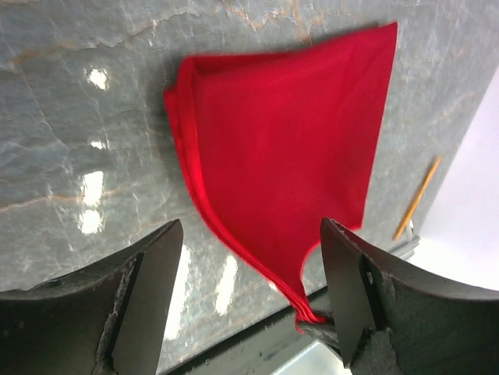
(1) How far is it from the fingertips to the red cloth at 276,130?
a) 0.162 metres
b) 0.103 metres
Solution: b)
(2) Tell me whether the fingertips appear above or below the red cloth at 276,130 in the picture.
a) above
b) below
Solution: b)
